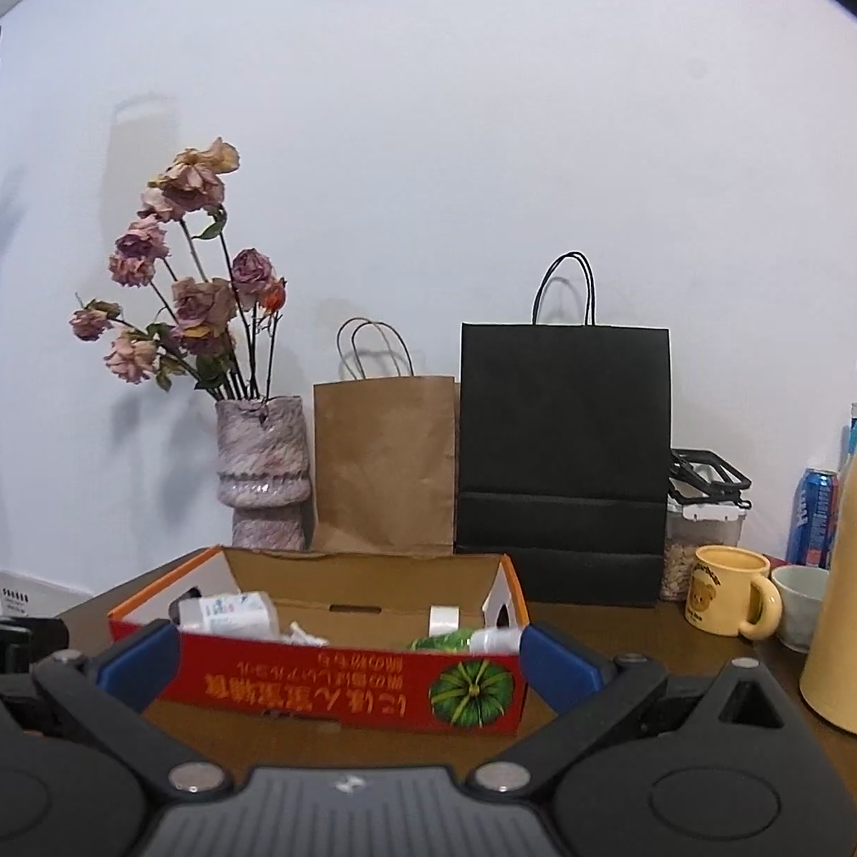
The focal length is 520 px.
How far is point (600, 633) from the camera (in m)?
0.495
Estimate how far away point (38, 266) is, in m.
0.941
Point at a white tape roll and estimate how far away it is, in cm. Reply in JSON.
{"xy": [445, 616], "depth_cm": 46.2}
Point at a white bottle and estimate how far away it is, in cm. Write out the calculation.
Pixel: (231, 613)
Opposite edges: (179, 616), (277, 616)
Size in pixels = 277 - 179 = 98 px
True size ≈ 8.6 cm
Depth = focal length · true size / size in pixels = 520 · 8.6 / 98 = 45.6 cm
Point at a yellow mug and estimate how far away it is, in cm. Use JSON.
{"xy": [729, 584], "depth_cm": 43.6}
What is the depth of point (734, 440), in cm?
57.5
